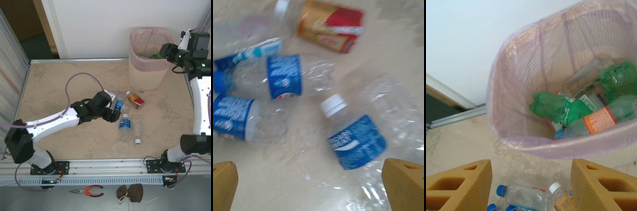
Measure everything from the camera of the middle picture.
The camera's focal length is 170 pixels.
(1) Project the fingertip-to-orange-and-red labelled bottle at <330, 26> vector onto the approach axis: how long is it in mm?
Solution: 197 millimetres.
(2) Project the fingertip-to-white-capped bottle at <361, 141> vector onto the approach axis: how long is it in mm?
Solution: 87 millimetres.
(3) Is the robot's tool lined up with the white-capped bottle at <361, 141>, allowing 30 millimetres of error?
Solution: No.
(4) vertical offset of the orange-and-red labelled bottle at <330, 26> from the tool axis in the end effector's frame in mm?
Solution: 65 millimetres up.
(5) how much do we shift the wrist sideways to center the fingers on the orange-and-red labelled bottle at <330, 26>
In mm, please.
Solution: 32 millimetres right.
